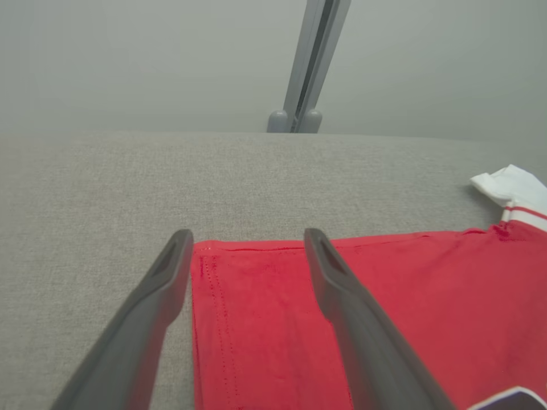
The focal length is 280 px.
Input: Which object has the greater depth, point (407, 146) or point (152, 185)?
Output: Point (407, 146) is deeper.
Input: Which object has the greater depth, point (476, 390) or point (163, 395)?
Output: Point (476, 390) is deeper.
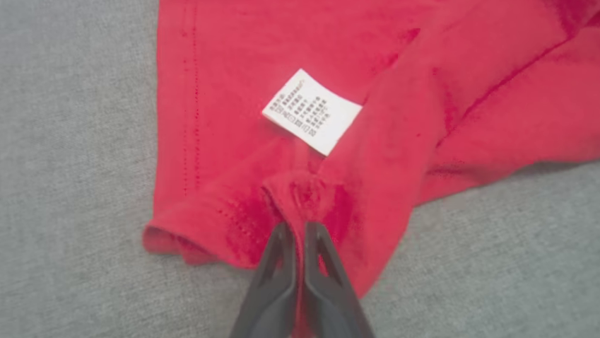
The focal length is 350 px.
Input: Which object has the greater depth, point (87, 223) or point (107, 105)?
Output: Point (107, 105) is deeper.
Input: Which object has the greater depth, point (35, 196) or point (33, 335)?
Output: Point (35, 196) is deeper.
